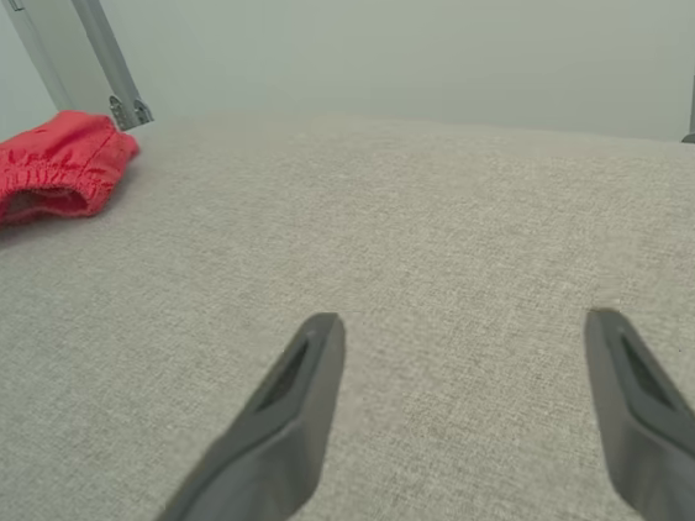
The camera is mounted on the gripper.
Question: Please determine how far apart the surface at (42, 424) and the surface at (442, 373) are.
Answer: 17.5 cm

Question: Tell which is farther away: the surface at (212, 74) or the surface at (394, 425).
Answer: the surface at (212, 74)

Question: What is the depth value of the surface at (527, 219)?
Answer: 30.9 cm

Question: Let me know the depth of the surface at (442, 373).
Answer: 23.3 cm

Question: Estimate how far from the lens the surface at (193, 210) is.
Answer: 41.3 cm

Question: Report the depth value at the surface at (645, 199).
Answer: 30.5 cm

